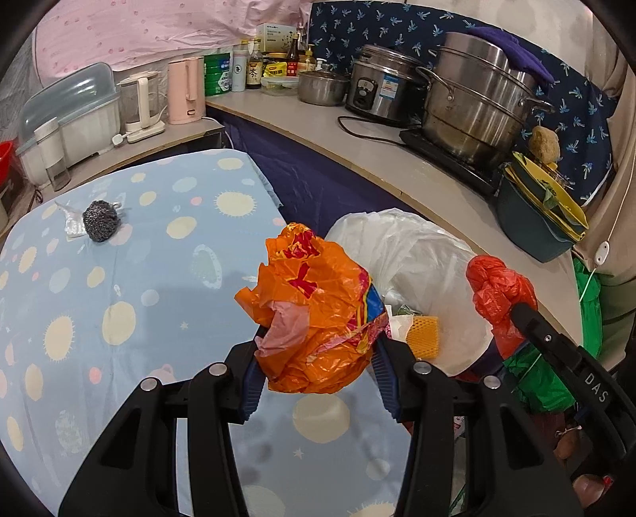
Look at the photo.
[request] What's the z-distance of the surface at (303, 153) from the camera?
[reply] In camera coordinates, the surface at (303, 153) has a depth of 616 millimetres.
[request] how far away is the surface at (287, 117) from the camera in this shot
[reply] The photo places the surface at (287, 117) at a depth of 595 millimetres.
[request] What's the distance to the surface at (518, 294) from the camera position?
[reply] The range from the camera to the surface at (518, 294) is 127 millimetres.
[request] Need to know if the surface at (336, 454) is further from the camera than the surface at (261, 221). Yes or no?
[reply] No.
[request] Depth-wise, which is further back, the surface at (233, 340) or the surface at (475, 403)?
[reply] Between the surface at (233, 340) and the surface at (475, 403), the one lying at greater depth is the surface at (233, 340).
